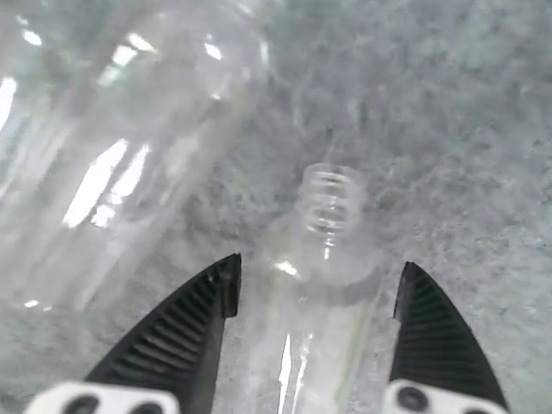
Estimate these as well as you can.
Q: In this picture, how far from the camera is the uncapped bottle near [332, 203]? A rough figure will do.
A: roughly 15 centimeters
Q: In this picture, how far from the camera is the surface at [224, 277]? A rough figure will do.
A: roughly 12 centimeters
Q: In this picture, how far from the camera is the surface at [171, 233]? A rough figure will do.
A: roughly 15 centimeters
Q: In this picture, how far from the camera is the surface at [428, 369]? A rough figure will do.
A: roughly 9 centimeters
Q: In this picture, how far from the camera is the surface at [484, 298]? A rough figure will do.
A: roughly 16 centimeters
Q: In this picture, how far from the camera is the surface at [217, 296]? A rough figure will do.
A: roughly 11 centimeters
